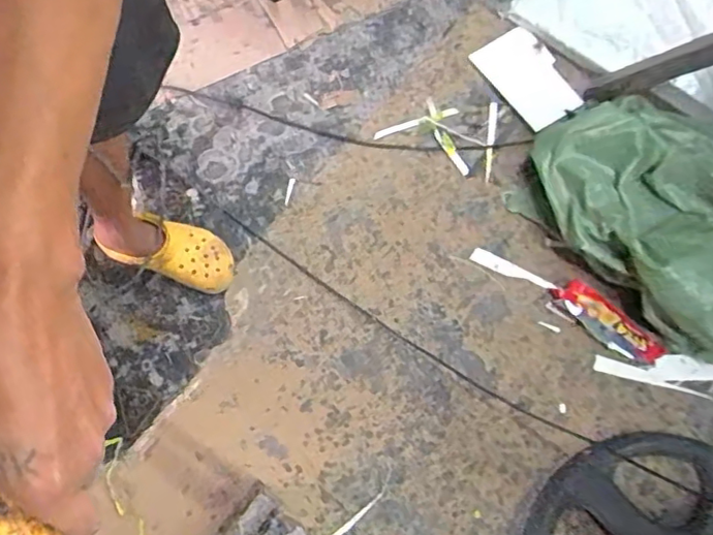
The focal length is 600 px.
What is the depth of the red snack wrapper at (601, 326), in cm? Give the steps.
Endpoints: (551, 289), (653, 362)
Physical size ≈ 22.8 cm
Size in the image = √((653 - 551)² + (362 - 289)²) = 125 px
Depth = focal length × physical size / size in the image = 600 × 22.8 / 125 = 109.4 cm
